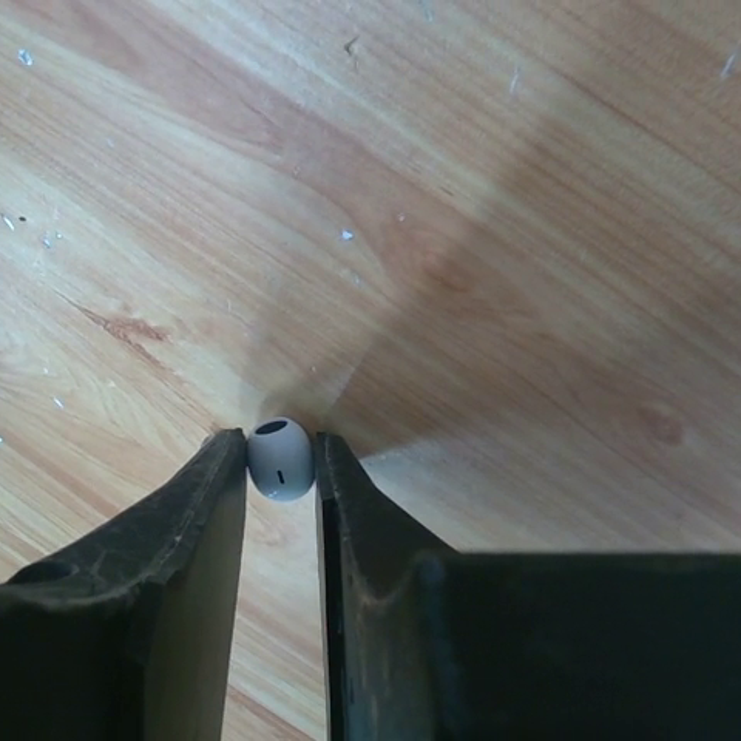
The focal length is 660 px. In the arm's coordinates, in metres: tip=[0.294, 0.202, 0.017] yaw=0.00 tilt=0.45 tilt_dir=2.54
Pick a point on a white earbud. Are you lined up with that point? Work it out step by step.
White earbud: at (277, 440)
Going straight down, the gripper lands at: (278, 446)
Error right in the image ≈ 0.001 m
Error up in the image ≈ 0.004 m
Image right, in the arm's axes = (cos(yaw), sin(yaw)) = (cos(0.00), sin(0.00)) = (1.000, 0.000)
Image up, in the arm's axes = (-sin(yaw), cos(yaw)) = (0.000, 1.000)
Move = error right × image right + error up × image up = 0.001 × (1.000, 0.000) + 0.004 × (0.000, 1.000) = (0.001, 0.004) m
New position = tip + move = (0.294, 0.202) + (0.001, 0.004) = (0.295, 0.206) m
Length of the move = √(0.001² + 0.004²) = 0.004 m
Lined up (within 0.02 m)? 0.004 < 0.02, so yes
